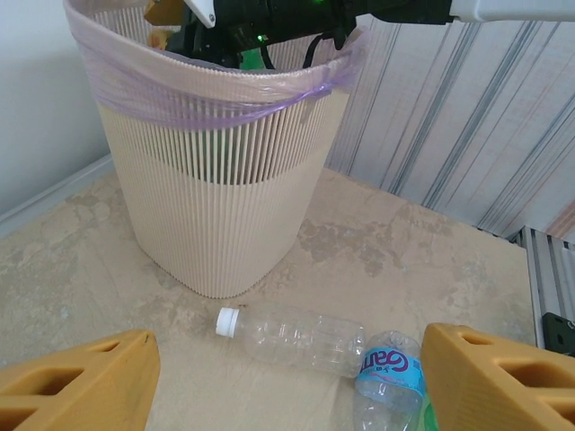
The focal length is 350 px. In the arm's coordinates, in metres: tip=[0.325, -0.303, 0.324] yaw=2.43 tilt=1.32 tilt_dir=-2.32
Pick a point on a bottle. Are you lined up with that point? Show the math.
Bottle: at (276, 332)
Where the gripper would land if lowered vertically: below the picture
Offset right in the picture ~ 0.028 m
Offset up in the picture ~ 0.155 m
Picture right, in the arm's axes = (cos(yaw), sin(yaw)) = (cos(2.43), sin(2.43)) = (-0.757, 0.653)
Picture up, in the arm's axes = (-sin(yaw), cos(yaw)) = (-0.653, -0.757)
Move = offset right * picture right + offset up * picture up = 0.028 * (-0.757, 0.653) + 0.155 * (-0.653, -0.757) = (-0.122, -0.099) m
New position = tip + move = (0.325, -0.303) + (-0.122, -0.099) = (0.203, -0.402) m
Length of the move = sqrt((-0.122)**2 + (-0.099)**2) = 0.157 m
Lined up (within 0.02 m)? 0.157 >= 0.02, so no
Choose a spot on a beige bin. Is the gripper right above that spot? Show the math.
Beige bin: at (218, 197)
Where the gripper would land if lowered vertically: below the picture
Offset right in the picture ~ -0.043 m
Offset up in the picture ~ 0.199 m
Picture right, in the arm's axes = (cos(yaw), sin(yaw)) = (cos(2.43), sin(2.43)) = (-0.757, 0.653)
Picture up, in the arm's axes = (-sin(yaw), cos(yaw)) = (-0.653, -0.757)
Move = offset right * picture right + offset up * picture up = -0.043 * (-0.757, 0.653) + 0.199 * (-0.653, -0.757) = (-0.097, -0.179) m
New position = tip + move = (0.325, -0.303) + (-0.097, -0.179) = (0.228, -0.482) m
Length of the move = sqrt((-0.097)**2 + (-0.179)**2) = 0.204 m
Lined up (within 0.02 m)? 0.204 >= 0.02, so no
